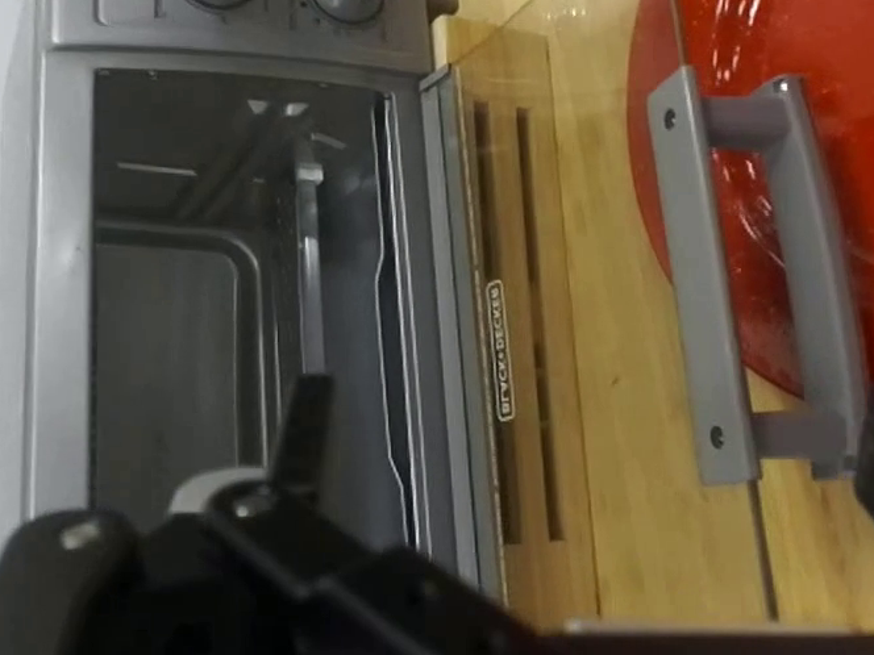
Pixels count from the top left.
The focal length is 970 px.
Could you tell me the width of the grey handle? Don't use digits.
Five centimetres
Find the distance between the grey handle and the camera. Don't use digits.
Thirty-two centimetres
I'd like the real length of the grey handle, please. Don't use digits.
Twelve centimetres
